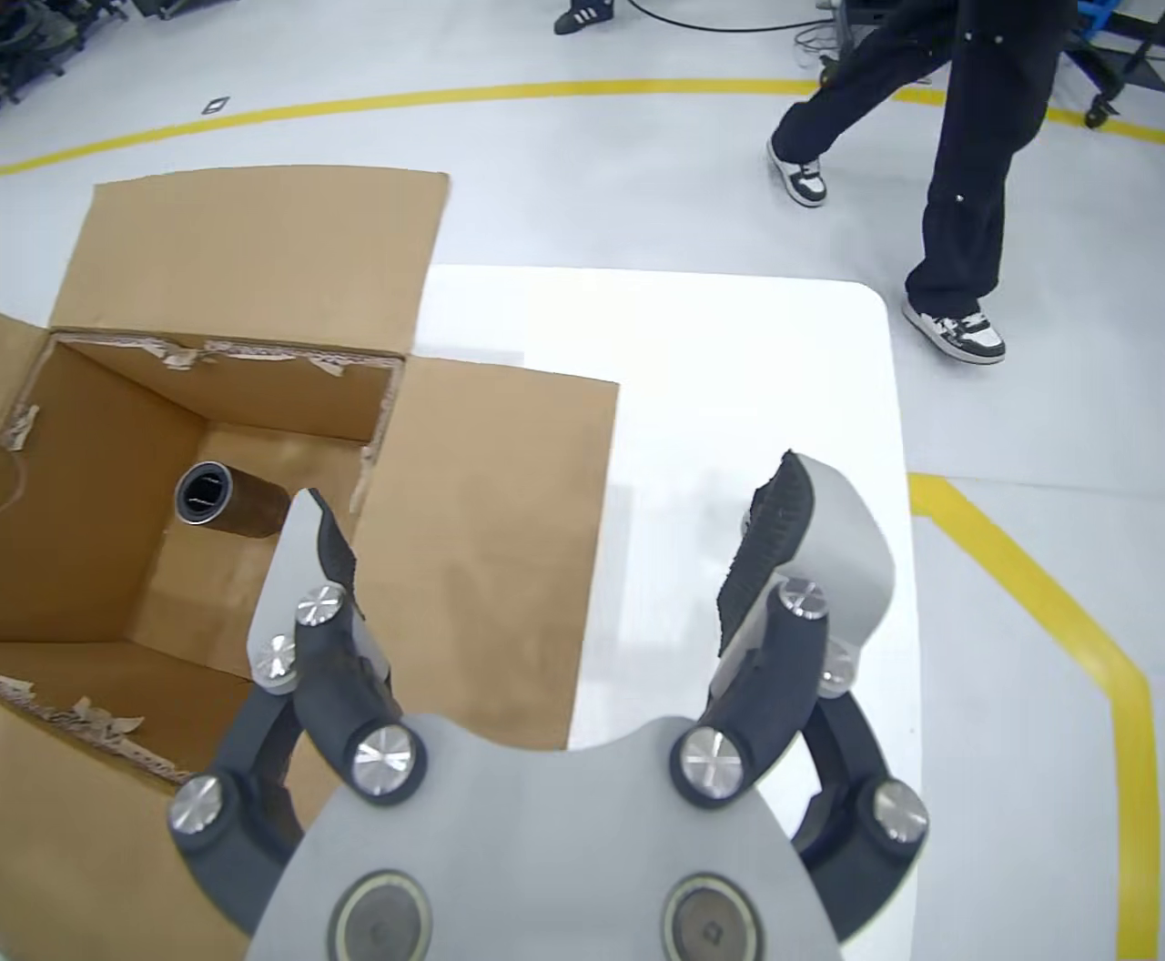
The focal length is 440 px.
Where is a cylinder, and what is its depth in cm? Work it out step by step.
Position in the image: (228, 501)
Endpoints: (221, 530), (241, 471)
Apparent span = sqrt((241 - 221)^2 + (530 - 471)^2) = 62 px
Real span: about 4.8 cm
Distance = focal length * real span / apparent span = 440 * 4.8 / 62 = 34.1 cm
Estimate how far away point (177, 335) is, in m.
0.27
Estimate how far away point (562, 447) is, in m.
0.21
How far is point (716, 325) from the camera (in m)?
0.41
